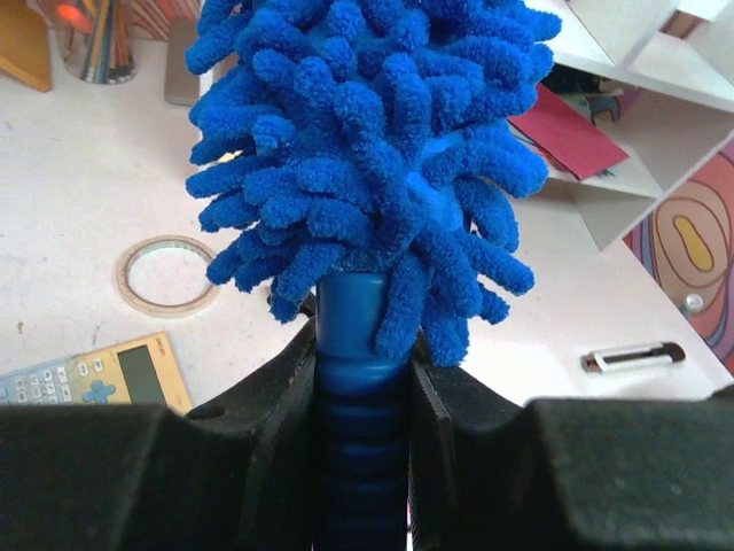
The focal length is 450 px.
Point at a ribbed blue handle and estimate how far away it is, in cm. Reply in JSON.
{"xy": [362, 398], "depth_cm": 10.2}
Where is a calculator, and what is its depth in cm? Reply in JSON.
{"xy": [133, 372], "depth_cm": 35.6}
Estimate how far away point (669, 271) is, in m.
0.717
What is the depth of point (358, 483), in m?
0.100
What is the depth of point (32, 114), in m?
0.502
